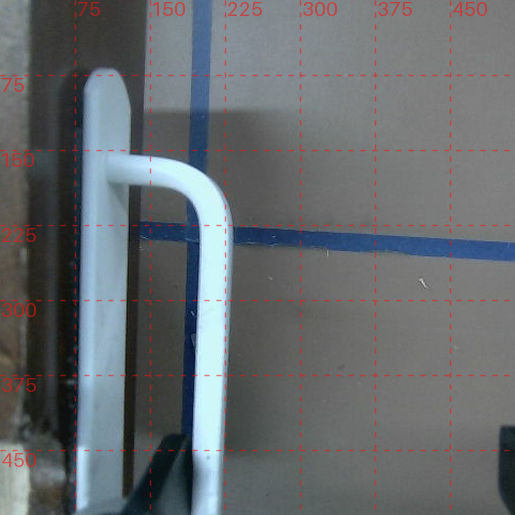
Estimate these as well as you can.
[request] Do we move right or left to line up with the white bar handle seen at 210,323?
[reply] left
